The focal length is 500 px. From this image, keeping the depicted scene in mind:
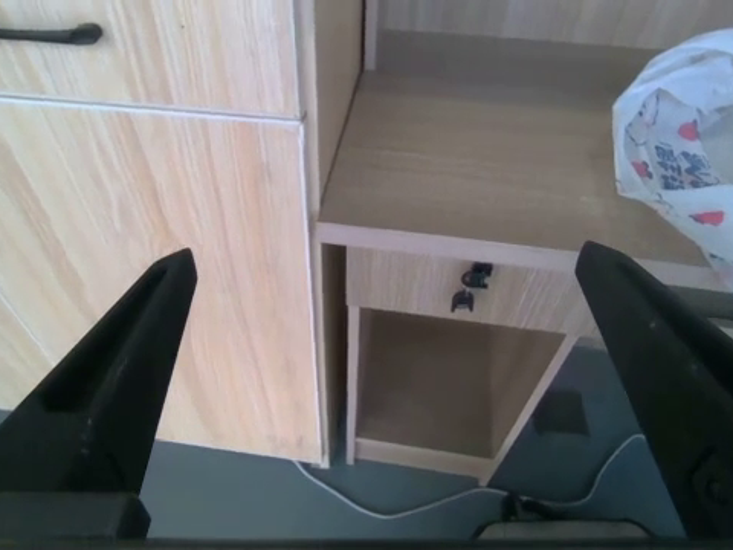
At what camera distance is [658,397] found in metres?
0.10

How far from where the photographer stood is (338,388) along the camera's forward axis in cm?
89.4

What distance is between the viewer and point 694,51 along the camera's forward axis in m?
0.59

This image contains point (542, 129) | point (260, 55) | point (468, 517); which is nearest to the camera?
point (260, 55)

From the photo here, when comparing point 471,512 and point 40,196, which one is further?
point 471,512

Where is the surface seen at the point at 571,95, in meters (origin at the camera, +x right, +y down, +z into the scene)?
(0.280, -0.245, 0.701)

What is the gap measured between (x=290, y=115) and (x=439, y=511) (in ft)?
2.95

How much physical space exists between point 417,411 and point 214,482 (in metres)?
0.46

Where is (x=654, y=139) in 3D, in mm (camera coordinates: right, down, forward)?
(347, -162, 621)

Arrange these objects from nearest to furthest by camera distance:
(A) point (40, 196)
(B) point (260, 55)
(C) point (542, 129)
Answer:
(B) point (260, 55), (A) point (40, 196), (C) point (542, 129)

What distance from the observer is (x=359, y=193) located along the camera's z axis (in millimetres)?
548

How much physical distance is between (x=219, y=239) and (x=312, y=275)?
0.373 feet

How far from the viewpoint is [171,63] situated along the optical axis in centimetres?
40.3

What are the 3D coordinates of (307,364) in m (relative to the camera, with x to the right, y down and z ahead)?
(-0.087, 0.133, 0.722)

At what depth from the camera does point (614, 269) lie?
11.7 cm

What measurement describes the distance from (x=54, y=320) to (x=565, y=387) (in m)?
1.08

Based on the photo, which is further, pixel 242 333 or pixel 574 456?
pixel 574 456

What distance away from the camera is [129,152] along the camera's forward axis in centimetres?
47.1

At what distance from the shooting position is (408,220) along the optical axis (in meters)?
0.52

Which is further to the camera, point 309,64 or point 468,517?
point 468,517

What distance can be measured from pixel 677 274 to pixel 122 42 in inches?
21.65

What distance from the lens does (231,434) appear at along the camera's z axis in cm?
94.4

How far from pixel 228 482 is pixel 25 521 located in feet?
3.58
